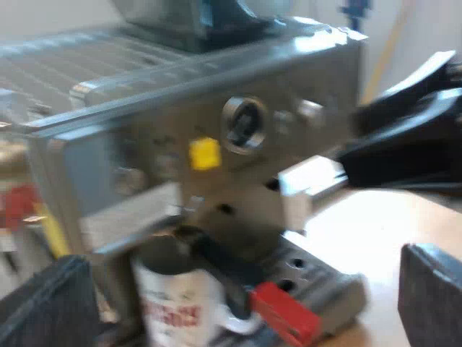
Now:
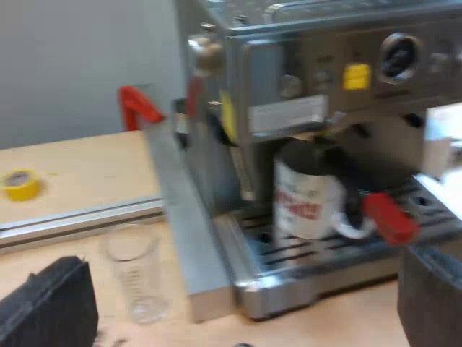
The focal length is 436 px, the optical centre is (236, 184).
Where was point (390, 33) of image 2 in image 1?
[227, 99]
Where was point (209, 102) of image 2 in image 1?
[25, 219]
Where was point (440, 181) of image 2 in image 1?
[304, 232]
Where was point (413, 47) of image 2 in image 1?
[255, 110]
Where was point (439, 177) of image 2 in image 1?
[303, 228]
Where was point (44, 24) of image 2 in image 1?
out of view
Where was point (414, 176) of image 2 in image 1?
[282, 236]
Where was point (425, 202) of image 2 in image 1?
[302, 263]
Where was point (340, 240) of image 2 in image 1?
[230, 338]
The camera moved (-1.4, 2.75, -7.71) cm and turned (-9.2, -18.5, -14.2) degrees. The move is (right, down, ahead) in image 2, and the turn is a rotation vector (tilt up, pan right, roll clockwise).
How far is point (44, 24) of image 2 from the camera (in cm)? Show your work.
Match in image 1: out of view, so can't triangulate
Estimated depth ≈ 74.1 cm
